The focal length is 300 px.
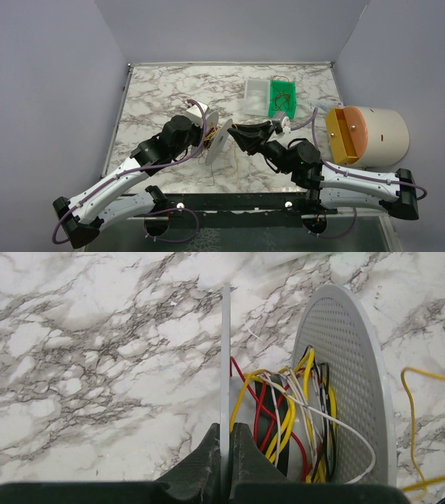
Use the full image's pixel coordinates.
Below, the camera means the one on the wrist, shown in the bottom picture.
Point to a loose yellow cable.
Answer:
(436, 376)

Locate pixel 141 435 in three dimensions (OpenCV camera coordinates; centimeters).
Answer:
(-10.0, 7.2, 37.4)

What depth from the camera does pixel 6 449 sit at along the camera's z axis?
378 millimetres

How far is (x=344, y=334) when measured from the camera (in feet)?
0.490

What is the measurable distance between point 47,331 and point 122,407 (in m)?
0.155

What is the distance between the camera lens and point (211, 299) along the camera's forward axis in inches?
16.72

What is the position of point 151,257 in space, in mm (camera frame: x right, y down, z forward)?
(-103, -175, 450)

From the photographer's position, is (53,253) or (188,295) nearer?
(188,295)

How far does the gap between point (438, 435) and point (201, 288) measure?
372 millimetres

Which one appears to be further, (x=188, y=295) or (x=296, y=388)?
(x=188, y=295)

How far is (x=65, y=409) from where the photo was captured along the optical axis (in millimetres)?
390

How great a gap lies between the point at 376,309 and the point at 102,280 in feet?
1.290

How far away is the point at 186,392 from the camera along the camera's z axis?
38.7cm

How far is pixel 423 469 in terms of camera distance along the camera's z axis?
1.119 ft

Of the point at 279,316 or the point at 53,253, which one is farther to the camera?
the point at 53,253

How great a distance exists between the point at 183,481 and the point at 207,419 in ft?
0.981

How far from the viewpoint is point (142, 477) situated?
1.178 ft

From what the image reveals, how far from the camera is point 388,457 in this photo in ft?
0.345
